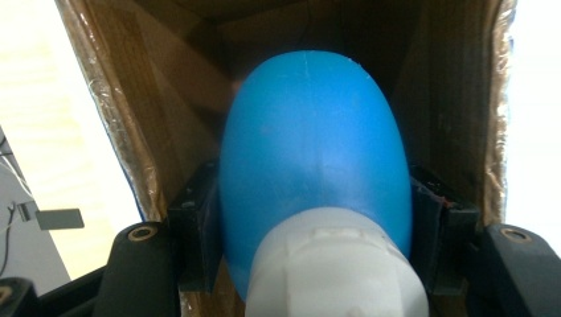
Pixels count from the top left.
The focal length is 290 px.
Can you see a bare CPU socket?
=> Nope.
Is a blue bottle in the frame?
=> Yep.
